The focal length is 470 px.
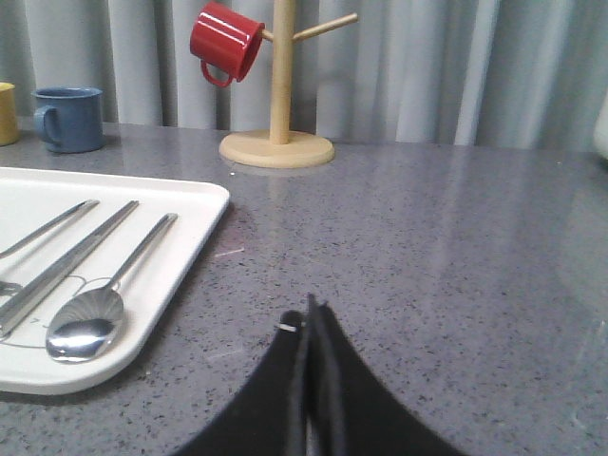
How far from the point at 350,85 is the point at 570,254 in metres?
0.394

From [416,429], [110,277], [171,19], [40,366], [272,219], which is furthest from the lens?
[171,19]

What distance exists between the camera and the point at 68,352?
0.780 ft

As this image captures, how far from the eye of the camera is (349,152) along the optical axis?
62.9 centimetres

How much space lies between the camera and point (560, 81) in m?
0.654

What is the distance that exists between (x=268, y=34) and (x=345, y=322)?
0.399 meters

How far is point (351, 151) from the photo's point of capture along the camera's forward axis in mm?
634

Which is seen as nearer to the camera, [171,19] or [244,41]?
[244,41]

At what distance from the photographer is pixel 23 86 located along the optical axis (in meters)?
0.716

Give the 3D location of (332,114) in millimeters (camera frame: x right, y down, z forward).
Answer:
(45, -150, 684)

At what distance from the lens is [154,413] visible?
0.686 ft

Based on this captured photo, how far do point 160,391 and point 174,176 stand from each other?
0.319 meters

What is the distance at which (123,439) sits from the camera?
0.644 feet

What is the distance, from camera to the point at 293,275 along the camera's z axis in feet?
1.064

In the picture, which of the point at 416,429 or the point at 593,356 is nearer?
the point at 416,429

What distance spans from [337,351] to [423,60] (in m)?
0.620

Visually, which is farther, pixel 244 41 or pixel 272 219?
pixel 244 41

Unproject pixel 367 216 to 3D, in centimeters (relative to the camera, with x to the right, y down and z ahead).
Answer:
(6.0, -0.1, 42.7)

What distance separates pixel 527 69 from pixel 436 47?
135 millimetres

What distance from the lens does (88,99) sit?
55.7 centimetres

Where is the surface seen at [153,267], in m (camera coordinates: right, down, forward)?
(-0.101, 0.035, 0.322)

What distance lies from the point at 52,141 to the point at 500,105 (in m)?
0.595

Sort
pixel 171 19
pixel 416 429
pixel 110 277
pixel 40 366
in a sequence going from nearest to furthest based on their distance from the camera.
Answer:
pixel 416 429 < pixel 40 366 < pixel 110 277 < pixel 171 19
